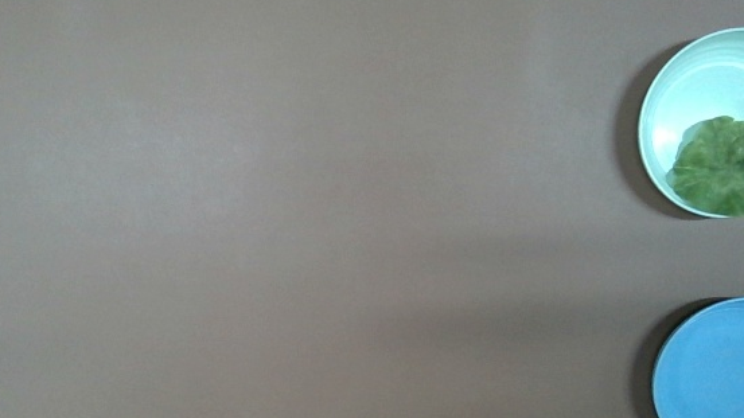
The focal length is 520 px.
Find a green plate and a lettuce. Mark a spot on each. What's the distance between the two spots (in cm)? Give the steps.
Green plate: pixel (663, 90), depth ≈ 57.0 cm
Lettuce: pixel (712, 165), depth ≈ 57.8 cm
Gap in the image plane ≈ 10.1 cm
Depth gap = 57.8 − 57.0 = 0.8 cm
Total distance = √(gap in the image plane² + depth gap²) = √(10.1² + 0.8²) = 10.1 cm
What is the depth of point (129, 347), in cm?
62.4
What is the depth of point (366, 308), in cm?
61.2
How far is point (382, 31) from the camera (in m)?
0.58
